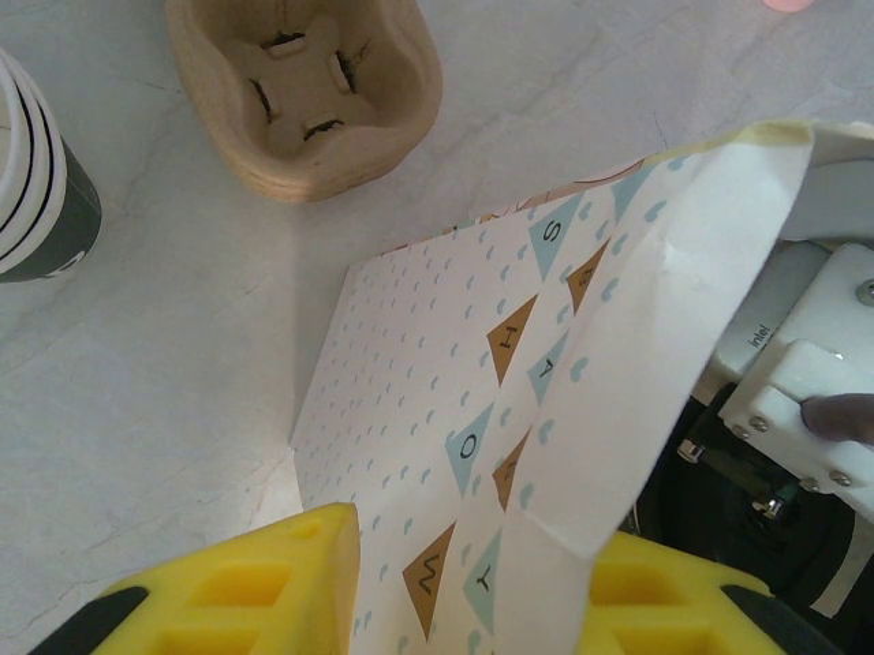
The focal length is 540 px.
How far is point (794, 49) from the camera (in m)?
0.419
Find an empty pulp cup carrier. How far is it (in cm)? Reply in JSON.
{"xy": [307, 96], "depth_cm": 26.4}
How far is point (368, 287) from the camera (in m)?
0.248
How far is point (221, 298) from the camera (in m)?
0.289
